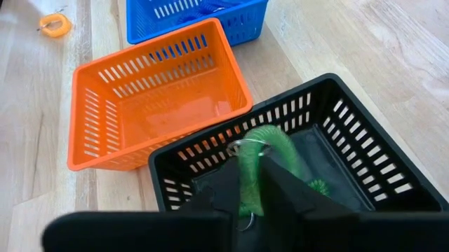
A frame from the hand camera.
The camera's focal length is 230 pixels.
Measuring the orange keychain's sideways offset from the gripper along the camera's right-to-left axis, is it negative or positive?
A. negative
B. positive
B. positive

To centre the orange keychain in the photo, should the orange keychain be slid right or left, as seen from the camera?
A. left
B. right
B. right

